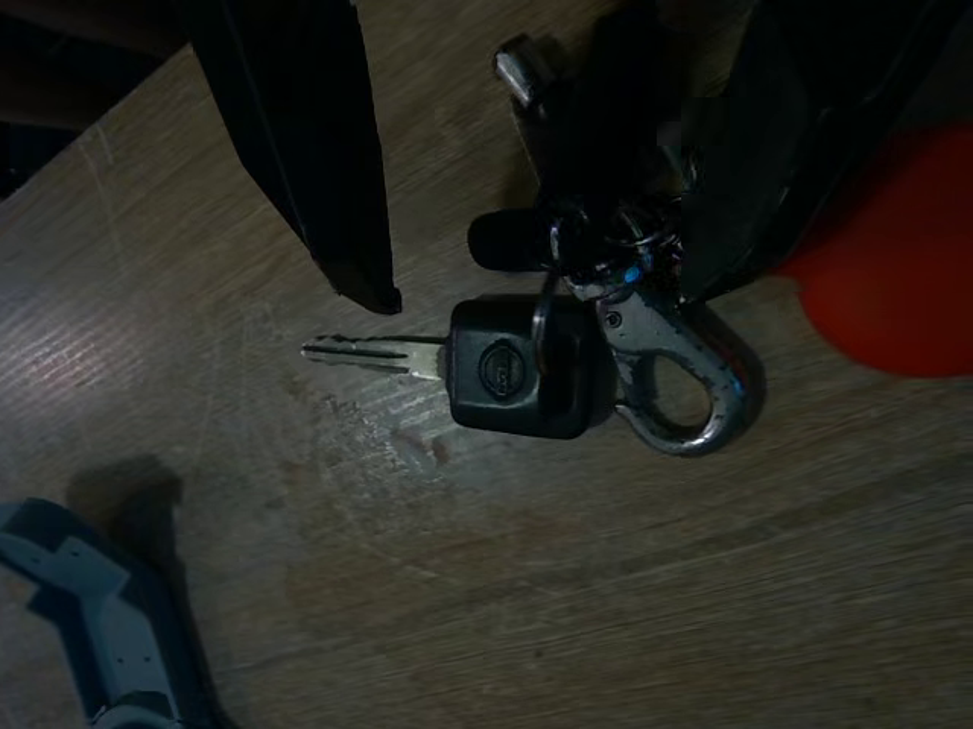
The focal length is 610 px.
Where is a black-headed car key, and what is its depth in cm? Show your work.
Location: (488, 368)
Endpoints: (458, 306), (458, 422)
Size in the image = 422 − 306 = 116 px
Real size ≈ 2.5 cm
Distance = focal length × real size ÷ size in the image = 610 × 2.5 ÷ 116 = 13.1 cm
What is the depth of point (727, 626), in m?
0.131
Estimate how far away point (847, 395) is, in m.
0.113
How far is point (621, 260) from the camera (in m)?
0.115
